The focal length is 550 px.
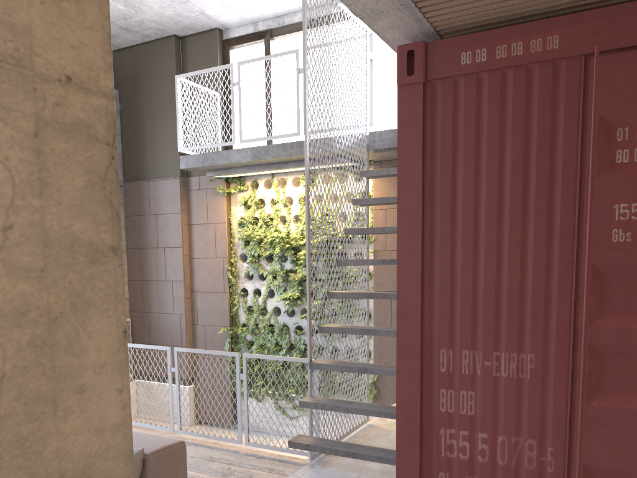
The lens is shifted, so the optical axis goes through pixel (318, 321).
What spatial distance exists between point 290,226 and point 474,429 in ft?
15.7

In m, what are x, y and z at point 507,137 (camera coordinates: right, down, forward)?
(1.08, -1.04, 3.10)

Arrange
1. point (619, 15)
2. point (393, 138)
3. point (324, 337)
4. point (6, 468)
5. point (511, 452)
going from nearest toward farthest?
point (6, 468) < point (619, 15) < point (511, 452) < point (324, 337) < point (393, 138)

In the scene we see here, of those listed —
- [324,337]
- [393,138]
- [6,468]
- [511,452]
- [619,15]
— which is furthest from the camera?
[393,138]

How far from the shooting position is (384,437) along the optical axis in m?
5.58

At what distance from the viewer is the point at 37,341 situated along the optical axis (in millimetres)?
1041

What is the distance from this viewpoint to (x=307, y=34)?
4.49m

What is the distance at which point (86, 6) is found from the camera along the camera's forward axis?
110 centimetres

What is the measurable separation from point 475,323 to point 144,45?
7.19 metres

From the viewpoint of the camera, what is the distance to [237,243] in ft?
26.1

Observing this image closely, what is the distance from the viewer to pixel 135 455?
10.4 feet

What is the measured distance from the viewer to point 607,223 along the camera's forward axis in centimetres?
288

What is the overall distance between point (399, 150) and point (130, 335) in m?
6.53

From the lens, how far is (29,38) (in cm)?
100

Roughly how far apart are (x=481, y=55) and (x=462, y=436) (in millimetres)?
2248

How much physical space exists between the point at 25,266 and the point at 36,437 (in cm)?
33

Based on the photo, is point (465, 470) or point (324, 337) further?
point (324, 337)

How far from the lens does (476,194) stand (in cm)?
322

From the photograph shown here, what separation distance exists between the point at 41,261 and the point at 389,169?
15.4ft

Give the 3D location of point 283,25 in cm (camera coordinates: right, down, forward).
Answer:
(-47, -392, 723)

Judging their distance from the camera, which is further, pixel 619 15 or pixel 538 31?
pixel 538 31

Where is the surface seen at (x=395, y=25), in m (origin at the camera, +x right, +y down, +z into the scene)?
(0.44, -1.70, 3.13)

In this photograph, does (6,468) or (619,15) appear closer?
(6,468)
